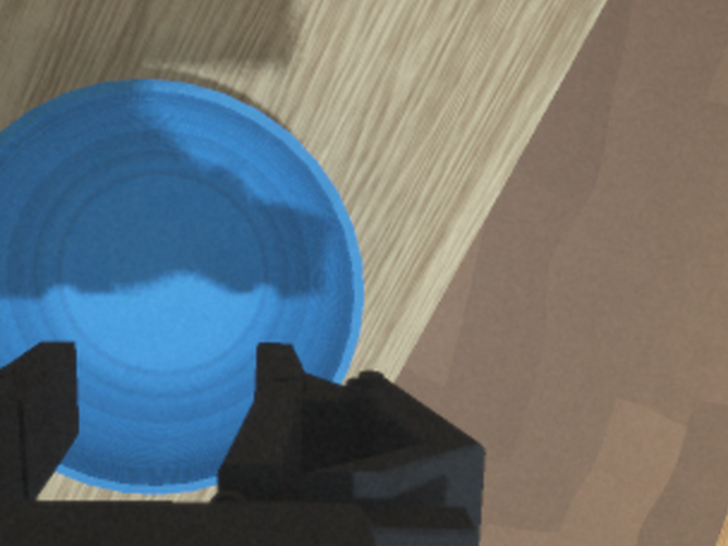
Could you estimate how far the surface at (135,453) is from the camera? Roughly is fine.
Answer: 21 cm
Could you estimate how far the surface at (168,283) is from the camera? Roughly is fine.
Answer: 22 cm
Could you estimate how far the bowl at (149,269) is from the camera? Roughly is fine.
Answer: 22 cm
